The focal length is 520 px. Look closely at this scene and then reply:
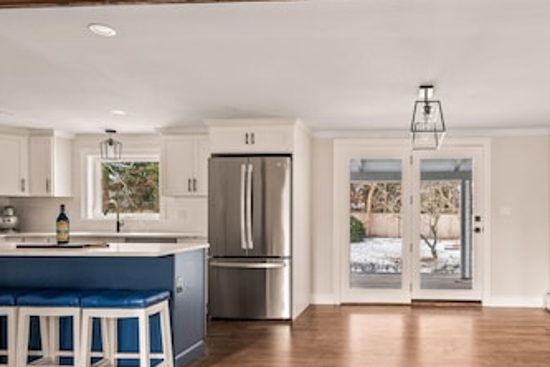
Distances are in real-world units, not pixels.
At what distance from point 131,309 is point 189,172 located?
3.29m

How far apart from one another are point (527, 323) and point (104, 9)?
466 centimetres

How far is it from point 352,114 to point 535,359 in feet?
9.67

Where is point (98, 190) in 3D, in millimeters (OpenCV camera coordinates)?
(-2272, 126, 7484)

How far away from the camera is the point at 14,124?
6.90 metres

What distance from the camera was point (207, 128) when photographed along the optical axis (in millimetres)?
6643

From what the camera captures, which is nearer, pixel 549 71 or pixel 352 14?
pixel 352 14

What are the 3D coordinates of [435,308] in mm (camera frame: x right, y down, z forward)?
(1931, 1506, 5936)

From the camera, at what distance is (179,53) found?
12.0 ft

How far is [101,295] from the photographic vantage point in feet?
12.4

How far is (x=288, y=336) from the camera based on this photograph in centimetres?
491

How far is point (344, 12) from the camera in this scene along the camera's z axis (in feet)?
8.94

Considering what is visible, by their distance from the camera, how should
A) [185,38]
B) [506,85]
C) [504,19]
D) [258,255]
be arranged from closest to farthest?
[504,19] → [185,38] → [506,85] → [258,255]

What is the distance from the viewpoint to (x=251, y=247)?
5746 millimetres

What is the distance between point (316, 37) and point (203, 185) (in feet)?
12.7

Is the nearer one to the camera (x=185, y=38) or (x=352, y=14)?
(x=352, y=14)

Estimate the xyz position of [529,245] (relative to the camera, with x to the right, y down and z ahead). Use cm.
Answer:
(312, 76, 590)

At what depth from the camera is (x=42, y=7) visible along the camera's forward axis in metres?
2.73

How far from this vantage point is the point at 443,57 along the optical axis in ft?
10.9

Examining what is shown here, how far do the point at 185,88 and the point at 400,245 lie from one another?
3.26 meters

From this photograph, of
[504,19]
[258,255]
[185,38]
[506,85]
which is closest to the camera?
[504,19]

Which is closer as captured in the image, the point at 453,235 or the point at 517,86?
the point at 517,86

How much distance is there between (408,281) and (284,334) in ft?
6.65
